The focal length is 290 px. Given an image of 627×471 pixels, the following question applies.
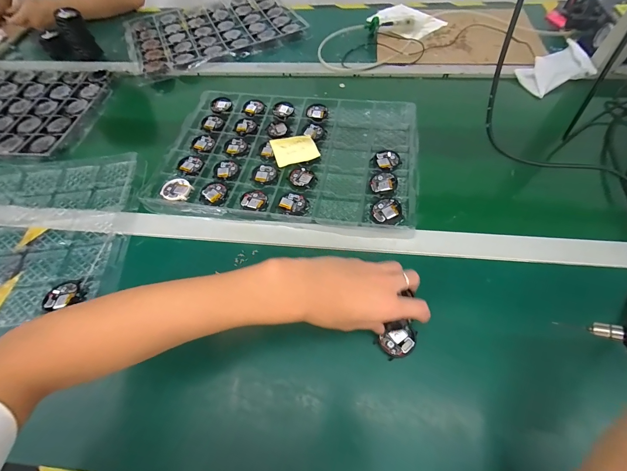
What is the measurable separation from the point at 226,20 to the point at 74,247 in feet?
2.36

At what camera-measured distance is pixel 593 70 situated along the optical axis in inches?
22.80

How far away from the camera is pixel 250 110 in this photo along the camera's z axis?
0.59 metres

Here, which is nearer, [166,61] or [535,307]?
[535,307]

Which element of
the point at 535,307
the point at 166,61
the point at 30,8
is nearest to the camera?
the point at 535,307

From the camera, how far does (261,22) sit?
781 mm

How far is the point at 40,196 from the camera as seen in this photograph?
19.91 inches

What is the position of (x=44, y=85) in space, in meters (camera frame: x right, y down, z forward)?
(-0.662, -0.369, 0.701)

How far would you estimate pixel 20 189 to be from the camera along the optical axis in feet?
1.70

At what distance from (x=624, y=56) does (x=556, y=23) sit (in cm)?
24.1

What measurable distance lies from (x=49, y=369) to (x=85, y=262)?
0.25 metres

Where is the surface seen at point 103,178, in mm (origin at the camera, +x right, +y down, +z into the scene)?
(-386, -106, 524)

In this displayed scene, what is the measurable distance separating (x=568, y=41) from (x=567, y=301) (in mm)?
633

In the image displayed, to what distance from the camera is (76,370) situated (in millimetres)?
234

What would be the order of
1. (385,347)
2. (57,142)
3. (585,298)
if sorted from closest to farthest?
1. (385,347)
2. (585,298)
3. (57,142)

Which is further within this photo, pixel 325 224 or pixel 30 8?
pixel 30 8

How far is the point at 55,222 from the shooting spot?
473 mm

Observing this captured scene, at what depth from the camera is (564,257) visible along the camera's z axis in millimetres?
393

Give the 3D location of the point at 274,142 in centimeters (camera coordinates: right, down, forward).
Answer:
(-7.2, -17.3, 53.0)

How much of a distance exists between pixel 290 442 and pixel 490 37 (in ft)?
3.31

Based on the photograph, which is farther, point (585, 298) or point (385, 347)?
point (585, 298)

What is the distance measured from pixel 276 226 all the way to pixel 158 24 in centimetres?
77.9

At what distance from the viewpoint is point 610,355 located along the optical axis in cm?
34.3
